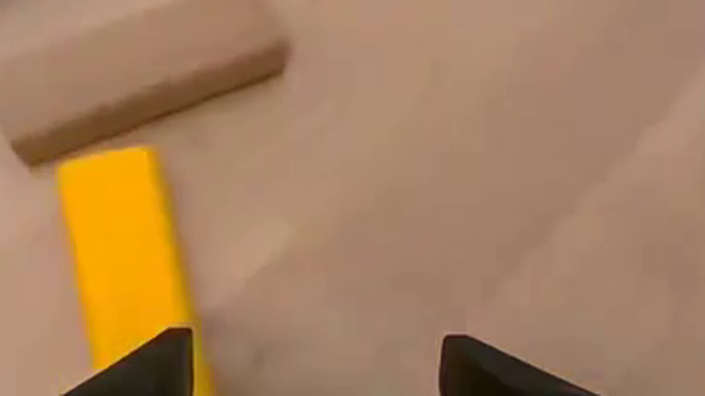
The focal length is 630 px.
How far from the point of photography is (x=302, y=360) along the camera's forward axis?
145 millimetres

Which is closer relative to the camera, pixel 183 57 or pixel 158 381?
pixel 158 381

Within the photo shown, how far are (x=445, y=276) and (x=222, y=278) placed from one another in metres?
0.06

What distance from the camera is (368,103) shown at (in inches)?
6.89

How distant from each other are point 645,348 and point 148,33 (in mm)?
146

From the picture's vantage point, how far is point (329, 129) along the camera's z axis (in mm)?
170

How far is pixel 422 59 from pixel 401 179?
3.8 centimetres

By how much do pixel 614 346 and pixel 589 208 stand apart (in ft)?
0.12

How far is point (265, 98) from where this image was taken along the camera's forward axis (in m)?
0.17

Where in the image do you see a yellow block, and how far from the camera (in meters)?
[129, 282], 0.134 meters

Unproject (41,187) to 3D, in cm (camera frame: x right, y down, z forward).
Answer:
(-7.7, -0.3, 14.8)

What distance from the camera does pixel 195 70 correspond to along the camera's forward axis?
157 millimetres

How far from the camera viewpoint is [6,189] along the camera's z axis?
0.15 meters

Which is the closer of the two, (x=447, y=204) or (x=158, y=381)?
(x=158, y=381)

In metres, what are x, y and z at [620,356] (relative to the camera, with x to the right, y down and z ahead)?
(0.065, 0.039, 0.161)

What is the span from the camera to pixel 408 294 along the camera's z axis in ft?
0.51

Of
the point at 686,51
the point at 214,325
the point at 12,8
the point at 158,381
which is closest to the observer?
the point at 158,381

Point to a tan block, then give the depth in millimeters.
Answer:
[136,63], 152 millimeters

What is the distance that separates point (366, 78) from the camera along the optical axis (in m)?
0.18
